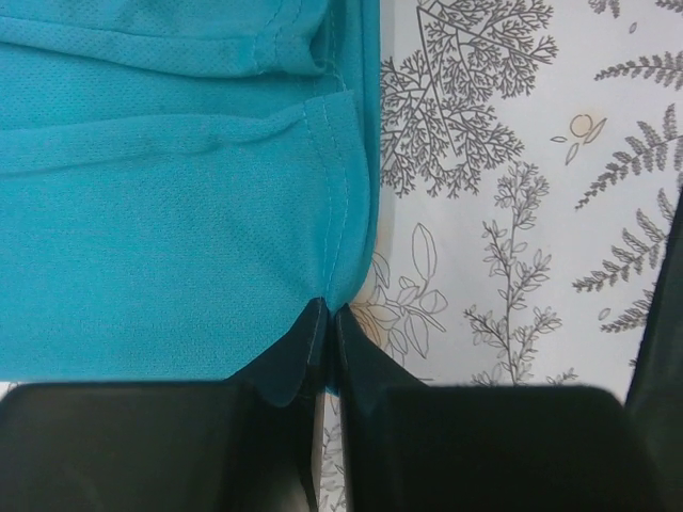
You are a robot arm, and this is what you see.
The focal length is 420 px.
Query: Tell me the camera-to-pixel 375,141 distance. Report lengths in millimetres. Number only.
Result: 141
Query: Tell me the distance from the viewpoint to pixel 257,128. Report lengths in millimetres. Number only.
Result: 140
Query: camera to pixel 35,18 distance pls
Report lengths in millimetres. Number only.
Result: 133
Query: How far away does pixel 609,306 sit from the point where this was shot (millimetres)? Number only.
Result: 151
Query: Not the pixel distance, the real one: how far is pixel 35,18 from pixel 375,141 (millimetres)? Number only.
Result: 116
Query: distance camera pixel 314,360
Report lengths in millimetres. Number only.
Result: 92
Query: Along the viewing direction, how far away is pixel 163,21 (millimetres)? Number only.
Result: 134
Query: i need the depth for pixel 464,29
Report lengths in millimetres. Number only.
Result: 137
